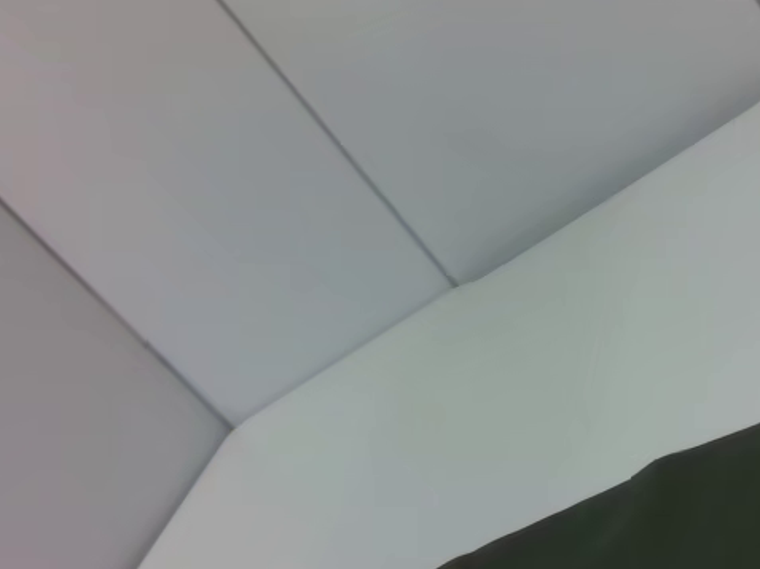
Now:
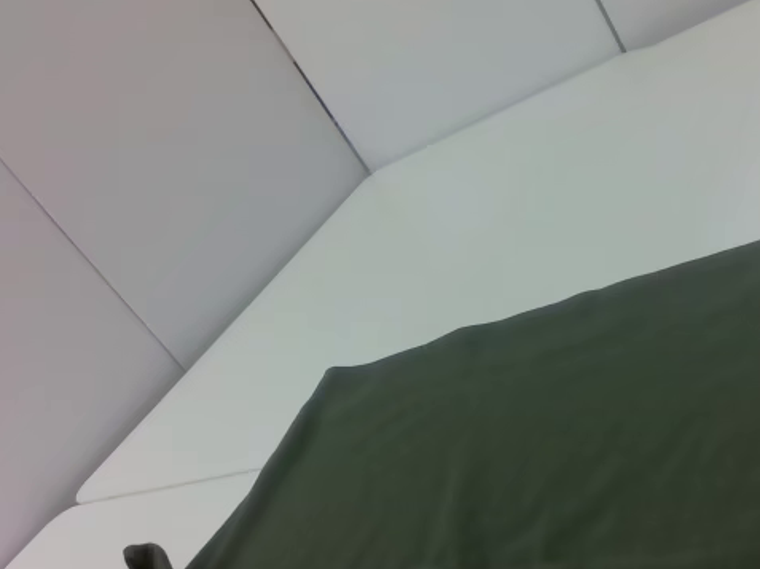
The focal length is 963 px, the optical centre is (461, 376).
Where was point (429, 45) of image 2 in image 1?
[270, 304]
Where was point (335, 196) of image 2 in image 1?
[198, 459]
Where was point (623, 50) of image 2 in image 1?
[455, 284]
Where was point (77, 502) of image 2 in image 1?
out of view
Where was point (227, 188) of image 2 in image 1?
[80, 477]
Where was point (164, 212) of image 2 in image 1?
[15, 518]
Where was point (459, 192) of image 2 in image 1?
[321, 445]
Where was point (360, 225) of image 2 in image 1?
[227, 489]
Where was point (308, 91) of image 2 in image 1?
[156, 362]
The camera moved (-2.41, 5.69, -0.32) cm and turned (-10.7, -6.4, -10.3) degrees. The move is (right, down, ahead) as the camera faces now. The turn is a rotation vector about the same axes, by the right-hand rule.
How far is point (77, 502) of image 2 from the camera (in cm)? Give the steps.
Same point in image 1: out of view, so can't triangulate
Depth ≈ 88.2 cm
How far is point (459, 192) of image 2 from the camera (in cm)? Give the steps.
Same point in image 1: (321, 445)
Lens distortion: small
Without the rotation = (321, 445) rotated by (10.7, 6.4, 10.3) degrees = (435, 249)
Disparity in y = 249 − 192 = 57 px
Pixels from centre = 249 − 376 = -127 px
Depth = (focal length × move down − pixels from centre × move ahead) ÷ disparity = (963 × 5.69 − (-127) × (-0.32)) ÷ 57 = (5479.47 − 40.64) ÷ 57 = 5438.83 ÷ 57 = 95.4 cm
